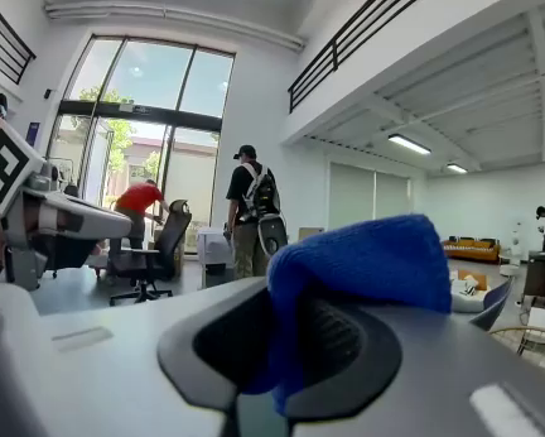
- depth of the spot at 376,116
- 2.41 m
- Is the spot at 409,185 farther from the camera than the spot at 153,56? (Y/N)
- Y
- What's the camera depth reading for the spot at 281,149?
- 3.56 m
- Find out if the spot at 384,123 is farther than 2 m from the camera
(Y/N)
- Y
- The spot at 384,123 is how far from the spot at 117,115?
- 4.82 m
